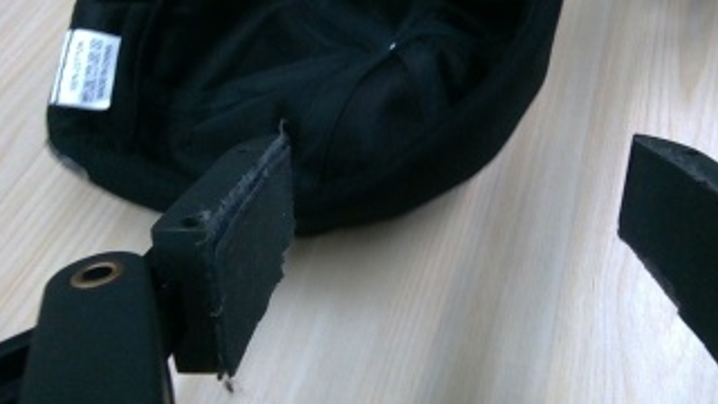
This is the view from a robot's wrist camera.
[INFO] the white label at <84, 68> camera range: 0.191 meters
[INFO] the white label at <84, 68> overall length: 0.033 meters
